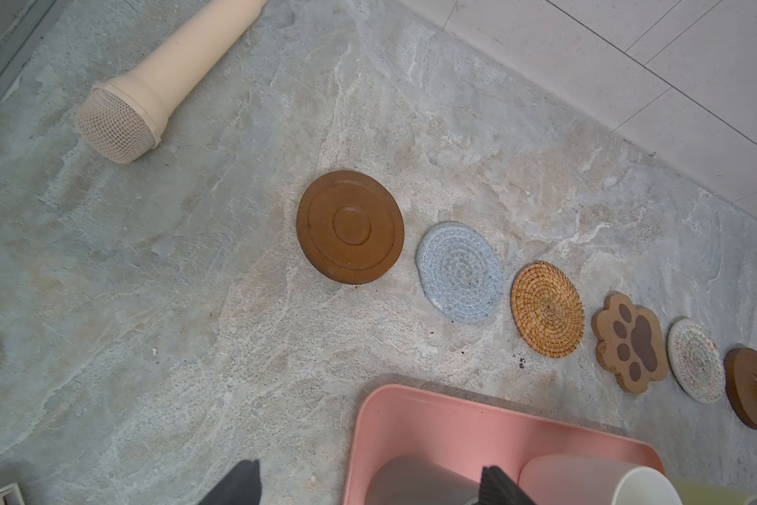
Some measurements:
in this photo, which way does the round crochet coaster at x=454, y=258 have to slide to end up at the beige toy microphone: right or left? left
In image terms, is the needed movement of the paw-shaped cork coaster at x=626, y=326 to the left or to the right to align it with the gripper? left
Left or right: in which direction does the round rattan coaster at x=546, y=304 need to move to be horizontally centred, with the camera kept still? left
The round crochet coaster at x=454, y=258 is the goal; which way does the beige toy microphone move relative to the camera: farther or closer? farther
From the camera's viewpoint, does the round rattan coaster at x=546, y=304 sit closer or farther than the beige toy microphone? farther
